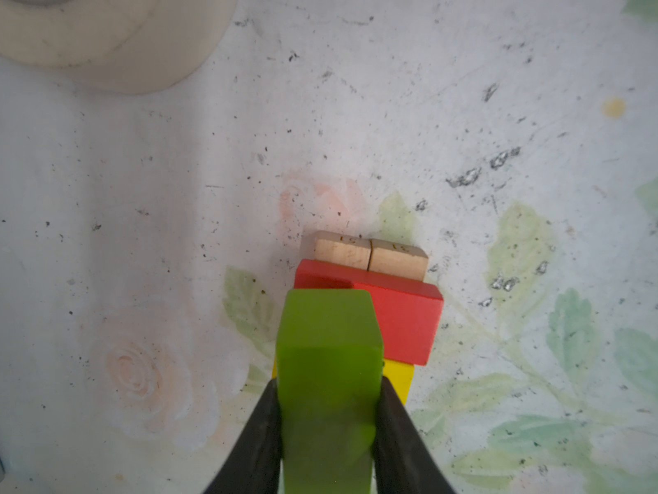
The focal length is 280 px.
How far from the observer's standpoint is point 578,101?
0.11 metres

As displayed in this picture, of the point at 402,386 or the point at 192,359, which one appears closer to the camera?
the point at 402,386

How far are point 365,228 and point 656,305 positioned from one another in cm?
13.8

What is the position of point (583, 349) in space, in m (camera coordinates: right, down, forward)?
(0.126, 0.047, 0.138)

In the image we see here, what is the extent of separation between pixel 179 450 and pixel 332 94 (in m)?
0.23

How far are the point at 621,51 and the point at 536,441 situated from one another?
0.580ft

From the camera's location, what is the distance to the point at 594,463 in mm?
154

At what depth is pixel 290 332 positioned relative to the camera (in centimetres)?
7.8

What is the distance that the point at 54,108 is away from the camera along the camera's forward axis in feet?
0.45

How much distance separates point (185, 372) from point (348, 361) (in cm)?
14.0

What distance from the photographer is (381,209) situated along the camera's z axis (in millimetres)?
132

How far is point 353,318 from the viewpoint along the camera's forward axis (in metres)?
0.08

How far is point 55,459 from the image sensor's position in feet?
0.68

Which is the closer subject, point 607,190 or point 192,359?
point 607,190

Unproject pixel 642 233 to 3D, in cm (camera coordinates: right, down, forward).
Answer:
(13.8, -0.6, 12.1)

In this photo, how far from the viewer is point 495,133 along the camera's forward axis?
0.387 ft

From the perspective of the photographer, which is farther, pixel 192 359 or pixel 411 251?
pixel 192 359

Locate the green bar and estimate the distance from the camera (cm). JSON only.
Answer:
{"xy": [329, 355], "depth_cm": 7.4}
